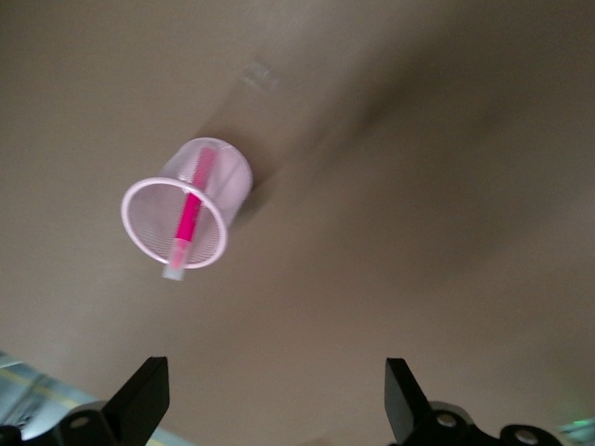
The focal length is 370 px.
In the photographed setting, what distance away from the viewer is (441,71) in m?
0.288

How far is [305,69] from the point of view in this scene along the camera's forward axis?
0.995 feet

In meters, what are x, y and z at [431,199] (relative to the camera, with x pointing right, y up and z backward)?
(0.130, 0.023, -0.355)

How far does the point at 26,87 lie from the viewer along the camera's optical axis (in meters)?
0.351

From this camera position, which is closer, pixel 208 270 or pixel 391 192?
pixel 391 192

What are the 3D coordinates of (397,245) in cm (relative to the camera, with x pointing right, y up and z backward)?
(10.6, -2.4, -39.1)

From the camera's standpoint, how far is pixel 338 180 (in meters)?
0.358

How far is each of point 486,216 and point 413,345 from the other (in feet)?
0.662

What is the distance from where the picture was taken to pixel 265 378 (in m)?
0.565

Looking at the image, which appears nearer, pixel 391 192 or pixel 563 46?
pixel 563 46

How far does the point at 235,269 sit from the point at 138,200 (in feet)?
0.551

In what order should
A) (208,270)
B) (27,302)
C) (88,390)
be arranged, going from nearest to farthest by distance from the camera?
(208,270), (27,302), (88,390)

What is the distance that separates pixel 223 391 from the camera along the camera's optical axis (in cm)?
60.8

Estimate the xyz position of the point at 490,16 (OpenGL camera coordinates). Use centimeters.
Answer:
(13.8, 14.8, -26.2)

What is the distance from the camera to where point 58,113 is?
360 millimetres

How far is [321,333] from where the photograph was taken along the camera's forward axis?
0.481 m

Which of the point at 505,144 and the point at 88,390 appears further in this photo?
the point at 88,390

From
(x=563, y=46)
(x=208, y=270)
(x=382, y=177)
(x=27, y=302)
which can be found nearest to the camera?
(x=563, y=46)

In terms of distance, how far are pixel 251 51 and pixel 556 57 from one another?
23.4 cm

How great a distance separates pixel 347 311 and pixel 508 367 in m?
0.222

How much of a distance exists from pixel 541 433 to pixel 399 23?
0.272 m

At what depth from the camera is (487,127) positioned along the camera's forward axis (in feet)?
1.011

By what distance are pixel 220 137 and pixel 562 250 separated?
0.355 m
